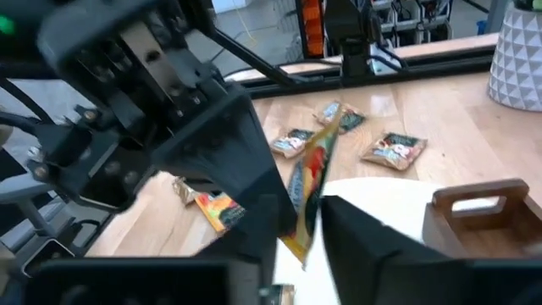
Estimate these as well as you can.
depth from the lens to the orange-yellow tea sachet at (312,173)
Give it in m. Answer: 0.134 metres
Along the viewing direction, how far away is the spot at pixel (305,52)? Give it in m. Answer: 2.340 metres
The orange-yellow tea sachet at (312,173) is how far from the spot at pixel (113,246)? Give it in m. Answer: 0.340 metres
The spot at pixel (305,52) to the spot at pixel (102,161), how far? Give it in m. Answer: 2.389 metres
